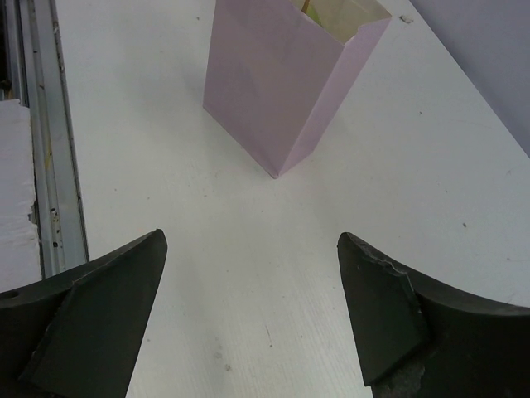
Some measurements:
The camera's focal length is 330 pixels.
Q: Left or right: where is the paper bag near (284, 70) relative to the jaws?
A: right
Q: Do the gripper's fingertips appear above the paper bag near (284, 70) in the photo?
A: no
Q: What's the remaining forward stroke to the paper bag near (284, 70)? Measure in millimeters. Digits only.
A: 212
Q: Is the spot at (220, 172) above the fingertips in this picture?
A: yes
